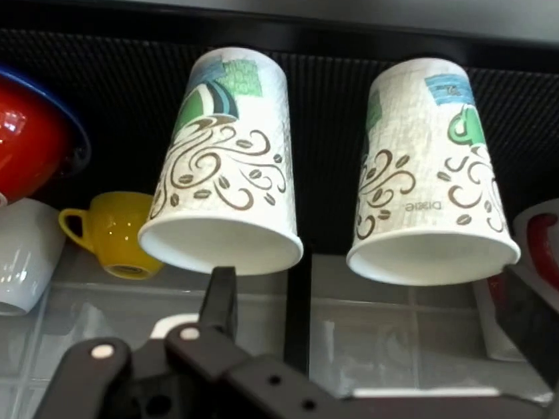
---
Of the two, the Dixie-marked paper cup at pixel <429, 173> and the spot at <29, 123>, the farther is the spot at <29, 123>.
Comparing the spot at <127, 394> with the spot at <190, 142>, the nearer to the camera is the spot at <127, 394>.
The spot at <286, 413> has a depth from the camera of 0.081 metres.
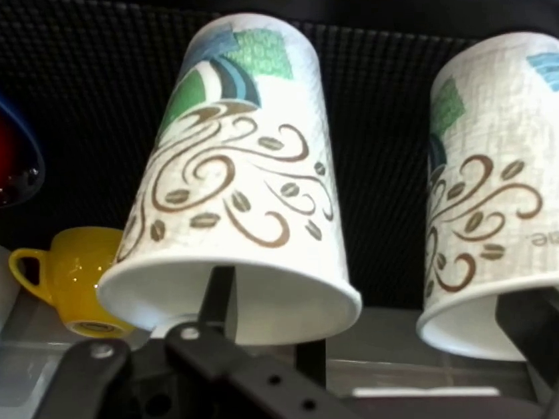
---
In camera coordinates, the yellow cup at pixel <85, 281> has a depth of 0.335 metres.
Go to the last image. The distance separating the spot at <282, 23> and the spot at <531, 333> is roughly 0.141 metres.
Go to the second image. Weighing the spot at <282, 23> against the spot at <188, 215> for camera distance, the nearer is the spot at <188, 215>.
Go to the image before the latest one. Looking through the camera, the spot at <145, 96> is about 0.320 metres away.
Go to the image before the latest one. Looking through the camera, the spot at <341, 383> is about 0.497 metres away.
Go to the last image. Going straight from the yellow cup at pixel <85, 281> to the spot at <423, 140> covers 0.239 metres.
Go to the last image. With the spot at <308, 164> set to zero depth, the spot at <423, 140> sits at 0.098 metres.
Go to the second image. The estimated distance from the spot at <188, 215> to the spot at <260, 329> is 0.071 metres.
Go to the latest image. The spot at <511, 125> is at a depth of 0.171 metres.
